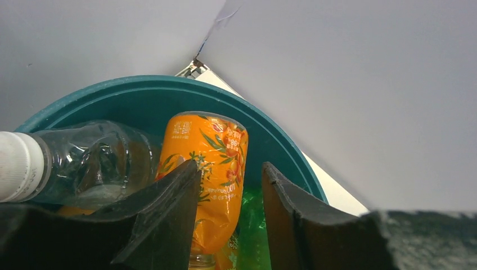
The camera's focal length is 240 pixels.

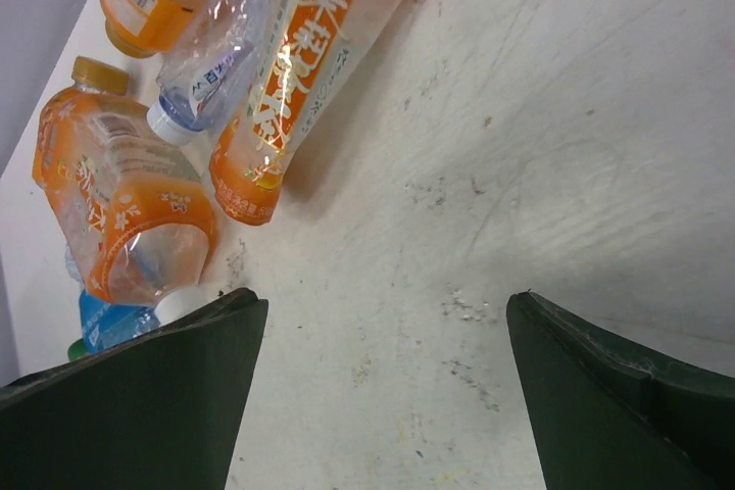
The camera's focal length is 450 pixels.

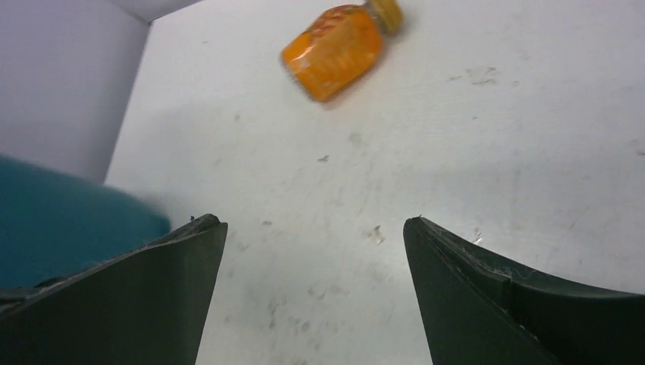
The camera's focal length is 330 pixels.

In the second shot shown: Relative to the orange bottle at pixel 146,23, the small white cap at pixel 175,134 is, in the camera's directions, 1.5 cm right, 7.0 cm down and 1.0 cm forward.
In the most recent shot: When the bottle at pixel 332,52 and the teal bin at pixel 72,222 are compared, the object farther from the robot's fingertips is the teal bin.
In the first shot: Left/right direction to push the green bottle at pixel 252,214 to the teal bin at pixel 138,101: left.
